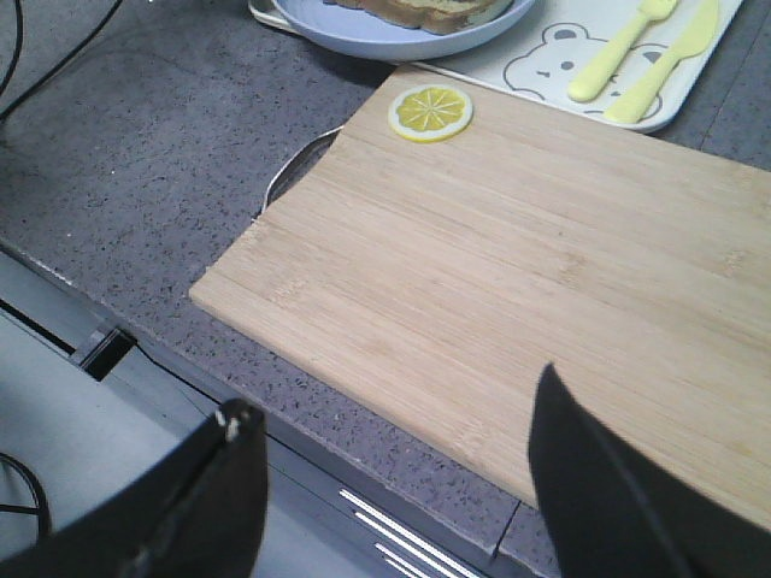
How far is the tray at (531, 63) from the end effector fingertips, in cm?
40.6
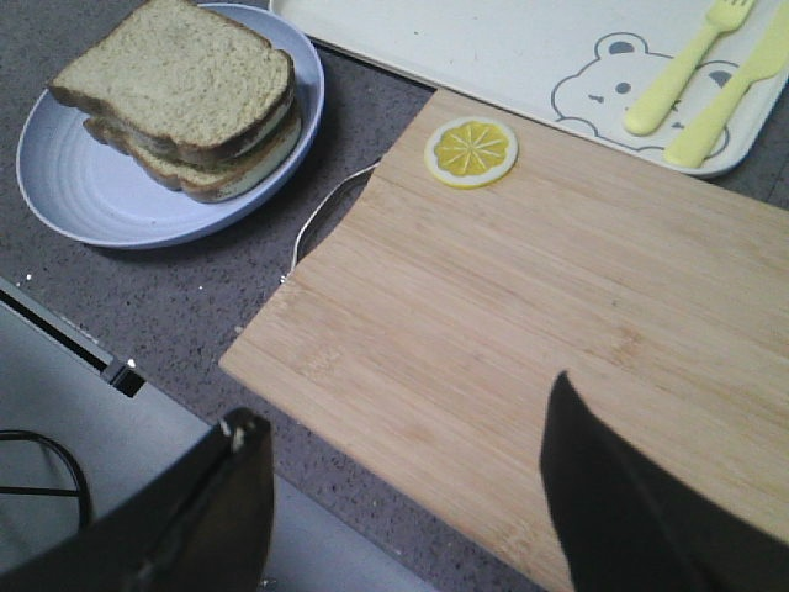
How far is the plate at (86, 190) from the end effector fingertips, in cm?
40.9
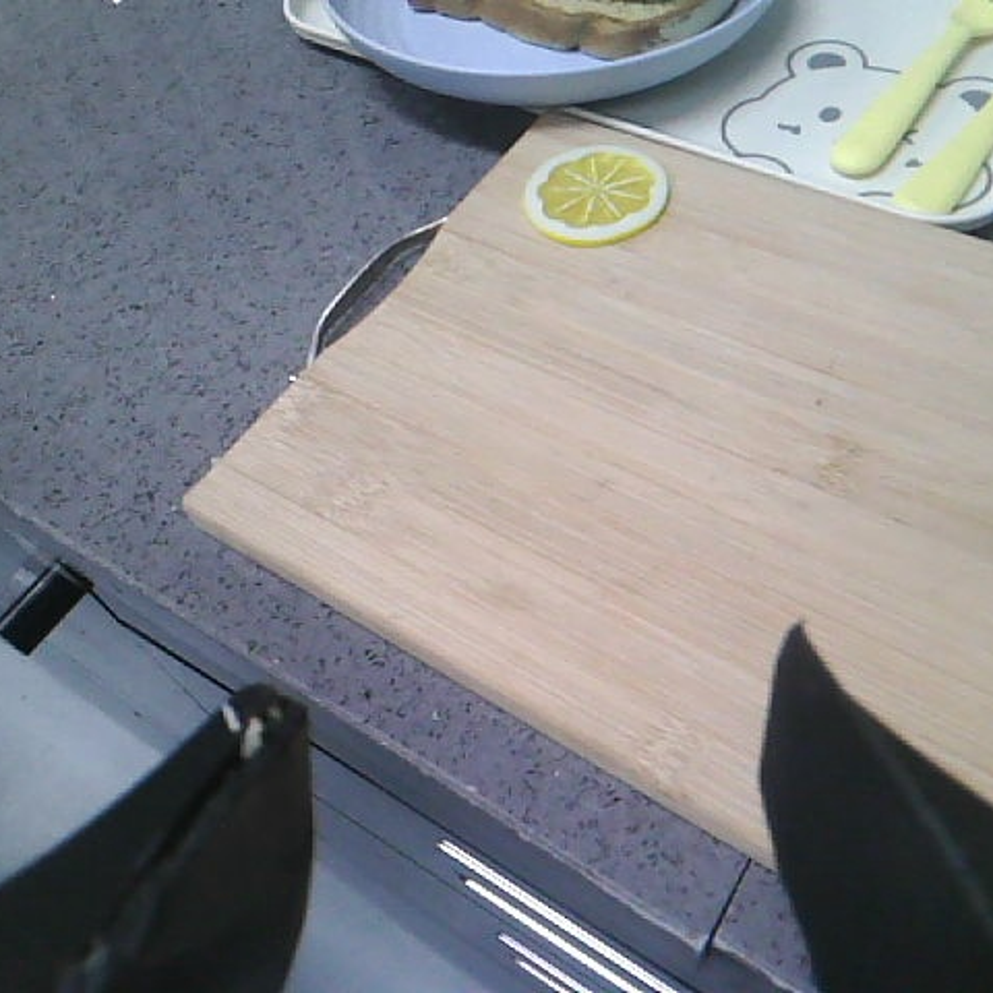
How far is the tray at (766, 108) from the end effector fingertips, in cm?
40.8
